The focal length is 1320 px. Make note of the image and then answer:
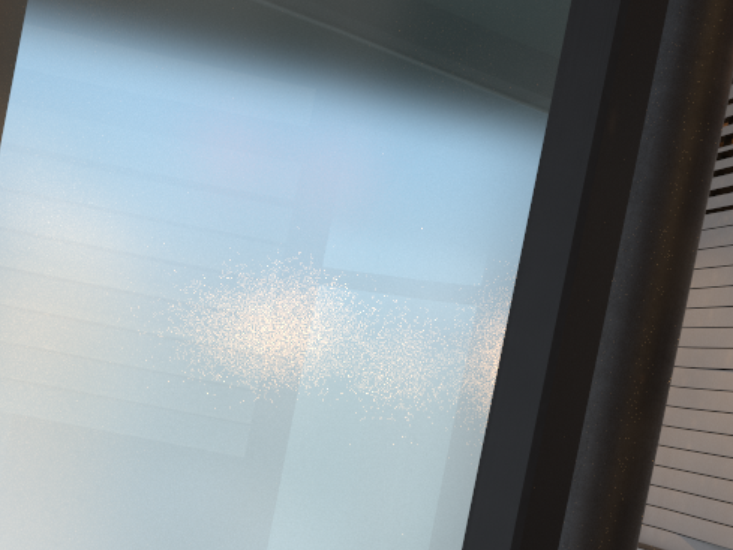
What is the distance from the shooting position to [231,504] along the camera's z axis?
2.34 ft

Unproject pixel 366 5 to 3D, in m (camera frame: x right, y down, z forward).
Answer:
(0.00, -0.14, 0.73)

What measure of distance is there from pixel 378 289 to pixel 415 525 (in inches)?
4.8

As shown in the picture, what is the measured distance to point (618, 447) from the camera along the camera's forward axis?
5.17 meters

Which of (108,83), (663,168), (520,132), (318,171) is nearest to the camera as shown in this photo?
(520,132)

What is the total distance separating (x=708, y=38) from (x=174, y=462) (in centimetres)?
489

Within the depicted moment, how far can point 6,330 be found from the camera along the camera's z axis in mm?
792

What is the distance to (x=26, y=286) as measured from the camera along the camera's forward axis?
0.79 metres

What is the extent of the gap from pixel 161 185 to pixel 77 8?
132 mm

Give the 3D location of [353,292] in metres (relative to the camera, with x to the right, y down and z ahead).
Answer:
(-0.01, 0.01, 0.70)

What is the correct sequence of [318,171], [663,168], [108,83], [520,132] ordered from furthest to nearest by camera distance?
[663,168]
[108,83]
[318,171]
[520,132]

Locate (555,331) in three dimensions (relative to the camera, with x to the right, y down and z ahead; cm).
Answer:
(8, 3, 61)

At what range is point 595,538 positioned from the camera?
5.14 m

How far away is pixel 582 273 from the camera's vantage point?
0.62 meters

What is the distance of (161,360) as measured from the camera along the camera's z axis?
29.4 inches

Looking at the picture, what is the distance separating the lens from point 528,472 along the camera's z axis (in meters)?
0.60

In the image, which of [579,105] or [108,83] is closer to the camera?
[579,105]

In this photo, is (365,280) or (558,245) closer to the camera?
(558,245)

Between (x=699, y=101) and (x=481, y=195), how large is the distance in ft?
15.8

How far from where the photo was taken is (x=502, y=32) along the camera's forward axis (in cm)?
68

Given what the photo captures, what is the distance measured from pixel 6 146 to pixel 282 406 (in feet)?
0.84

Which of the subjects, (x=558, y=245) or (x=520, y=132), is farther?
(x=520, y=132)

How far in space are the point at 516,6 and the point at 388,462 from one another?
9.2 inches
